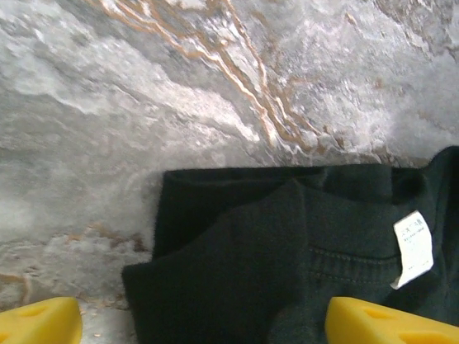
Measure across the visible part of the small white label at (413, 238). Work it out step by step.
Physical size ~ 2.9 cm
Opposite edges: (411, 280), (415, 210)
Apparent size = sqrt((415 - 411)**2 + (280 - 210)**2) = 70 px
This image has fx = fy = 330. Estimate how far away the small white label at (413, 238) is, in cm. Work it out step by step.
Depth = focal length * physical size / apparent size = 330 * 2.9 / 70 = 13.7 cm
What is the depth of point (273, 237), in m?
0.101
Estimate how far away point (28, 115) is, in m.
0.088
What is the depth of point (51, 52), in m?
0.091
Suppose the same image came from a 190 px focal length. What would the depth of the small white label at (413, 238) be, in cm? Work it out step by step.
Depth = focal length * physical size / apparent size = 190 * 2.9 / 70 = 7.9 cm
